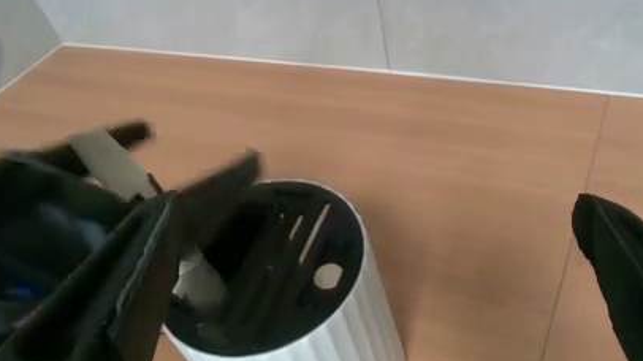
which is nearer, the spot at x=521, y=8 or the spot at x=284, y=144
(A) the spot at x=521, y=8
(B) the spot at x=284, y=144
(A)
What's the depth of the spot at x=273, y=217 in this frame?
(A) 15.0 inches
(B) 6.9 inches
(A)
Which sits in front relative to the camera, the spot at x=490, y=15 or the spot at x=407, y=344?
(A) the spot at x=407, y=344
(B) the spot at x=490, y=15
(A)
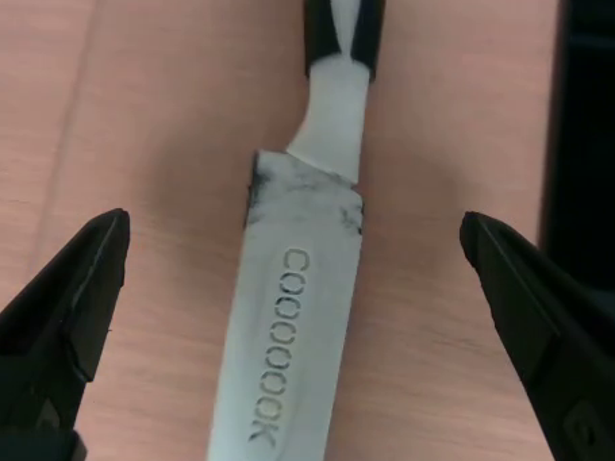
which is nearer, the spot at x=58, y=39 or the spot at x=193, y=411
(A) the spot at x=58, y=39
(B) the spot at x=193, y=411
(B)
What's the depth of the spot at x=296, y=460 in this frame?
(A) 6.1 inches
(B) 9.8 inches
(A)
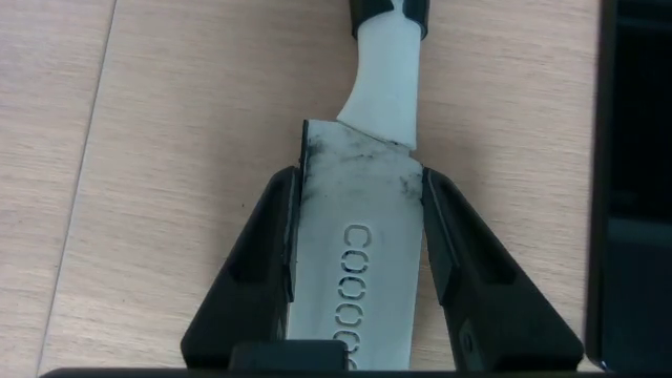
which is nearer, the spot at x=274, y=17 or the spot at x=358, y=130
(A) the spot at x=274, y=17
(B) the spot at x=358, y=130
(B)
What's the depth of the spot at x=394, y=183 in this frame?
(A) 2.3 inches
(B) 10.1 inches
(C) 1.1 inches
(D) 4.9 inches
(D)
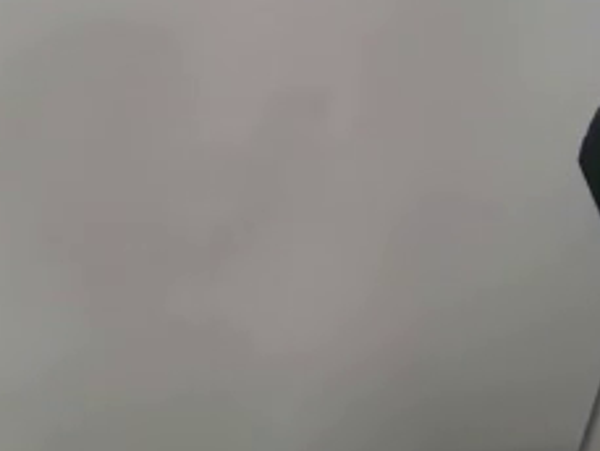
What's the depth of the spot at x=399, y=161 in this frame?
(A) 13.6 inches
(B) 7.8 inches
(C) 4.4 inches
(A)
